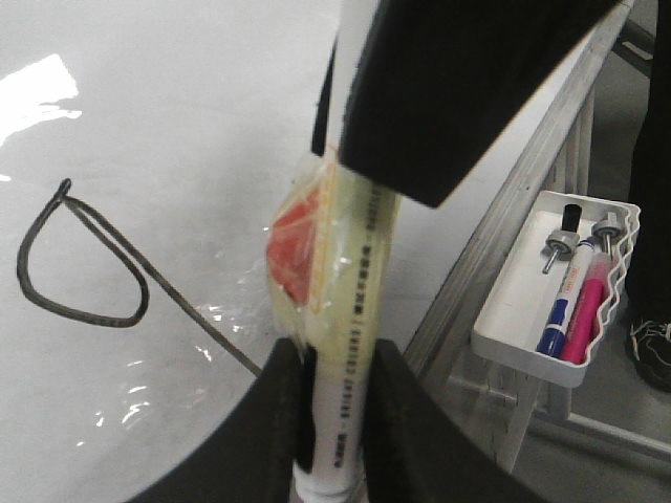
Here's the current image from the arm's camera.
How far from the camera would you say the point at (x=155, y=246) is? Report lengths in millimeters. around 187 mm
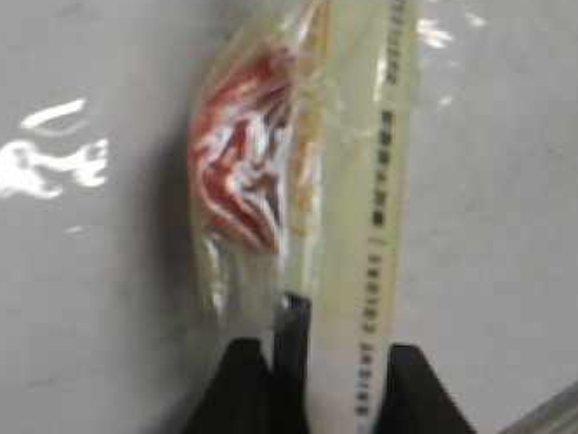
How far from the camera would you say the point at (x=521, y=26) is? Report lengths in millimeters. around 176 mm
